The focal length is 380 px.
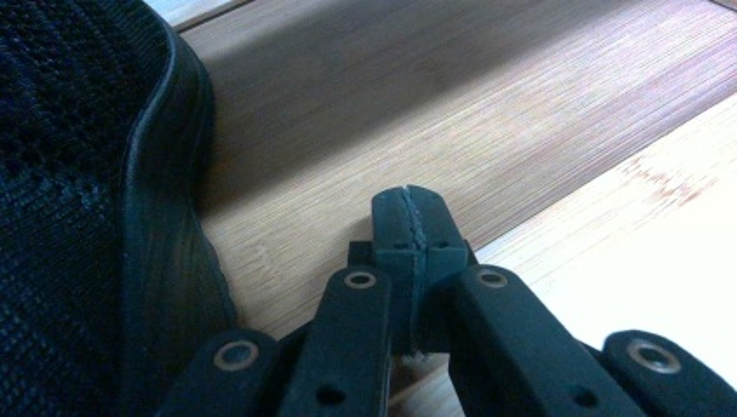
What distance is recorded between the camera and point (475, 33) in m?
0.164

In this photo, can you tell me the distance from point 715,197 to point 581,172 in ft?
0.122

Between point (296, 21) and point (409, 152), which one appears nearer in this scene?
point (409, 152)

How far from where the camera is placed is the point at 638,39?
147 mm

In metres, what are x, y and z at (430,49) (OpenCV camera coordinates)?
(0.027, -0.069, 0.163)

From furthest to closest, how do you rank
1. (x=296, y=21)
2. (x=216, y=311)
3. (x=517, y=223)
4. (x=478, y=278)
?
(x=296, y=21) → (x=517, y=223) → (x=216, y=311) → (x=478, y=278)

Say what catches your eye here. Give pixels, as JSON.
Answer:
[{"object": "dark shoe", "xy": [79, 200]}]

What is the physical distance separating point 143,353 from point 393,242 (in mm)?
53

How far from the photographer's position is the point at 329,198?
0.425 feet

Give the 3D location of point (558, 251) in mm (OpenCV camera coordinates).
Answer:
(54, 12, 107)

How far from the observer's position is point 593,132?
12.7cm

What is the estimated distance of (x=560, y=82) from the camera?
0.464 feet

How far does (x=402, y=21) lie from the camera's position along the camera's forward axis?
17.7 centimetres

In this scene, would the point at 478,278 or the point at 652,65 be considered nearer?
the point at 478,278

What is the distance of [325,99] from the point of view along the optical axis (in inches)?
6.17

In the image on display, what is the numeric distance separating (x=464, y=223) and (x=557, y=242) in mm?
27

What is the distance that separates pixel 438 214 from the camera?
0.085 metres

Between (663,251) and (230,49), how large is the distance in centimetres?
19.6
